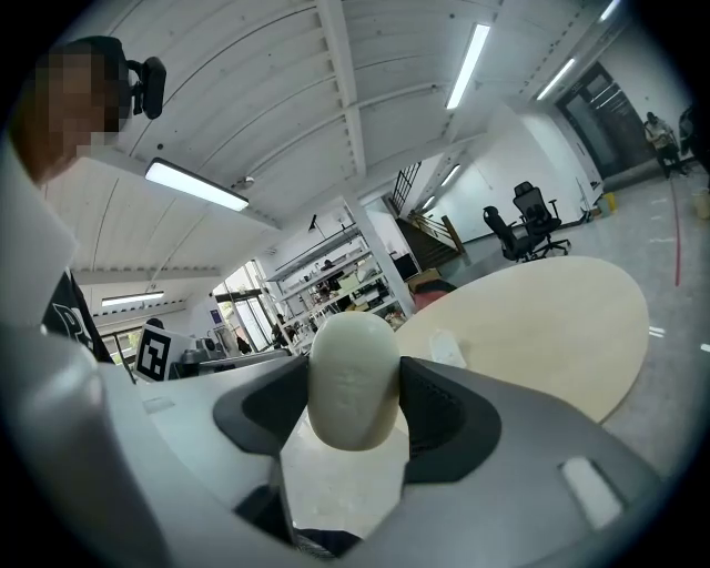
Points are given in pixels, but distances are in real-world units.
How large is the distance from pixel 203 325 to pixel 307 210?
14.753 ft

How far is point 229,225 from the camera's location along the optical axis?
2315 mm

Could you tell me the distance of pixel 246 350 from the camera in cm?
459.4

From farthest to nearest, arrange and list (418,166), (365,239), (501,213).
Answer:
(418,166), (501,213), (365,239)

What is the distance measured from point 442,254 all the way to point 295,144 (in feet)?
15.440

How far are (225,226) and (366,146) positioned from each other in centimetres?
260.6

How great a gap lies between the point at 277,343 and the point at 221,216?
10.721ft

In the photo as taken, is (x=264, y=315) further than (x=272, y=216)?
Yes

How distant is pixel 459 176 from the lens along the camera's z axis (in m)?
4.114

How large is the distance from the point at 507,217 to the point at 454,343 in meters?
5.001

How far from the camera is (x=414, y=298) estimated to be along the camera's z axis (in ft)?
8.647

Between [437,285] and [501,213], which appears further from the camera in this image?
[501,213]

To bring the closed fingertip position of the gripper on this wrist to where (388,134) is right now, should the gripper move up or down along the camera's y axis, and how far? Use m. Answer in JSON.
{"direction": "up", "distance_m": 2.304}

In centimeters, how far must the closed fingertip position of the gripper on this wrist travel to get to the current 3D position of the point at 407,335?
75.1

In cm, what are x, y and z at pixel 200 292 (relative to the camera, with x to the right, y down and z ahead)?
(-401.9, 37.8, 340.8)

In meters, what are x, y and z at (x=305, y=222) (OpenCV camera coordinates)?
(-0.978, -1.068, 3.087)

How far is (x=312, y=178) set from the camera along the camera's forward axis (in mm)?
2405

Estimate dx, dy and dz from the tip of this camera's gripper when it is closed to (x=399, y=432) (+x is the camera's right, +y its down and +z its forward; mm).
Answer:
(105, 293, 185)

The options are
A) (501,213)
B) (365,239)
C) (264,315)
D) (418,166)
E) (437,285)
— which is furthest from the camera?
(264,315)

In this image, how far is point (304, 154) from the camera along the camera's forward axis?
6.150ft

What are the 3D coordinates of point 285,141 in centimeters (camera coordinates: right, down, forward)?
(-80.5, -155.5, 152.4)

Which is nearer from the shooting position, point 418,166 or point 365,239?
point 365,239

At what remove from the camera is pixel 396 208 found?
6.216m

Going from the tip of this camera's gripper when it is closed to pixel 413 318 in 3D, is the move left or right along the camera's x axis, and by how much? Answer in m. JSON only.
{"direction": "right", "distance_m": 0.340}

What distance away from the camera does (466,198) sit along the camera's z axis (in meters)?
4.342

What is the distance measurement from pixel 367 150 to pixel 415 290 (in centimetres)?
240.0

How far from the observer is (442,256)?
4787 millimetres
